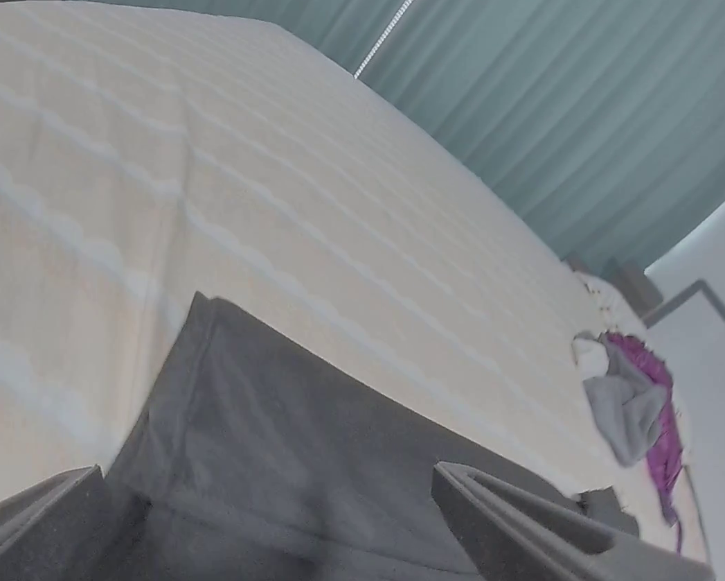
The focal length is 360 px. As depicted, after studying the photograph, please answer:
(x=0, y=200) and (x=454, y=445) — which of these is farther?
(x=454, y=445)

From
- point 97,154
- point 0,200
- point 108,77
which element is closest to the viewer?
point 0,200

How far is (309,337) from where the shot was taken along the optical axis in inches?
8.96

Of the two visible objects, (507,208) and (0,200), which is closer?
(0,200)

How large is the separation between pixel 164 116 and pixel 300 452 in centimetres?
30.1

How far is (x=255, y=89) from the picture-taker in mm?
455

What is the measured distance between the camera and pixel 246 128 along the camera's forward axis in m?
0.353

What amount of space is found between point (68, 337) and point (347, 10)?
1611mm

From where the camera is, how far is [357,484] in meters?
0.165

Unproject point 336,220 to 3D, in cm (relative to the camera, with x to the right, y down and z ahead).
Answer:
(-2.4, -6.8, 34.8)

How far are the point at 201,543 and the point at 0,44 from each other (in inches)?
17.27

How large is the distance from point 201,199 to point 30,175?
0.118 metres

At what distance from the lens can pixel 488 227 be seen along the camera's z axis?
2.639ft

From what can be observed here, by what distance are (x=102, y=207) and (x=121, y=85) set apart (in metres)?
0.187

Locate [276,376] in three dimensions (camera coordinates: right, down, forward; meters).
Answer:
(-0.041, 0.043, 0.170)

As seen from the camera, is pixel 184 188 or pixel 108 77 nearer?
pixel 184 188

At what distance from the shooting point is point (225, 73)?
43.1cm

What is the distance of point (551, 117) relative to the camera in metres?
1.402

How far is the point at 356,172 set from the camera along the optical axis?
18.25 inches

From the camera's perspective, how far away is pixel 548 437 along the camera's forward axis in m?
0.376

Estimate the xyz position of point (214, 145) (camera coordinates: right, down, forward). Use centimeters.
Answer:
(-12.9, -13.4, 29.2)

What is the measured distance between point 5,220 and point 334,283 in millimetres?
225

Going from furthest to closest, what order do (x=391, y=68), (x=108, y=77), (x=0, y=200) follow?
(x=391, y=68), (x=108, y=77), (x=0, y=200)
